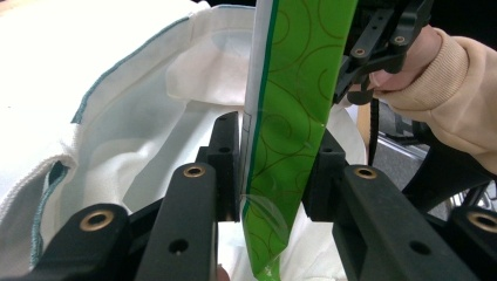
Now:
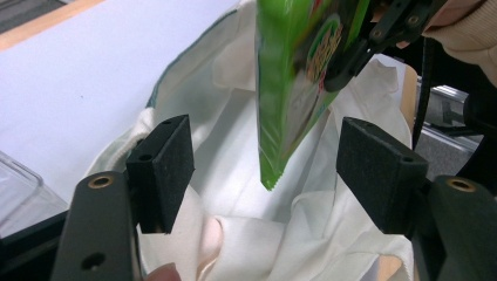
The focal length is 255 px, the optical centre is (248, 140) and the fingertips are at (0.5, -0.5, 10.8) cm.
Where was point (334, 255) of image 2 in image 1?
[294, 277]
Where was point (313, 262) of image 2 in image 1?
out of view
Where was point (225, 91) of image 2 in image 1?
[180, 103]
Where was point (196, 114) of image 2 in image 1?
[143, 128]
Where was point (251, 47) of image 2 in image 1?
[208, 57]
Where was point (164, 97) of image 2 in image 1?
[99, 111]
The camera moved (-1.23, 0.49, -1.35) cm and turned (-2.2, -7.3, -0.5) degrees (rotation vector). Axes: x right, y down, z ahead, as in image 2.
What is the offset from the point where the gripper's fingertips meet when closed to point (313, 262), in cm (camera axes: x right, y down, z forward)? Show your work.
Match in image 1: out of view, so can't triangulate
Depth by eye ≈ 18.2 cm
Right of the camera = (x − centre x) × depth ÷ focal length = (313 − 248) × 18.2 ÷ 255 = 4.6 cm
Down from the camera = (y − centre y) × depth ÷ focal length = (262 − 140) × 18.2 ÷ 255 = 8.7 cm
From the fingertips = (right, down, depth) − fingertips = (4.6, 8.7, 18.2) − (0.5, -0.5, 10.8) = (4.1, 9.2, 7.4) cm
Is that point where the fingertips would close? no
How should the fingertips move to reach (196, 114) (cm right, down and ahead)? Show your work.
Match in image 1: (143, 128)
Lens distortion: small
Without the rotation = (143, 128) rotated by (2.2, 7.3, 0.5) degrees = (179, 118)
Parallax in x = 179 − 196 = -17 px
Pixels from centre = 179 − 248 = -69 px
Depth = (focal length × move right − pixels from centre × move ahead) ÷ parallax = (255 × (-1.23) − (-69) × (-1.35)) ÷ (-17) = (-313.65 − 93.15) ÷ (-17) = -406.8 ÷ (-17) = 23.9 cm
Right of the camera = (x − centre x) × depth ÷ focal length = (196 − 248) × 23.9 ÷ 255 = -4.9 cm
Down from the camera = (y − centre y) × depth ÷ focal length = (114 − 140) × 23.9 ÷ 255 = -2.4 cm
From the fingertips = (right, down, depth) − fingertips = (-4.9, -2.4, 23.9) − (0.5, -0.5, 10.8) = (-5.4, -1.9, 13.1) cm
Is that point where the fingertips would close? no
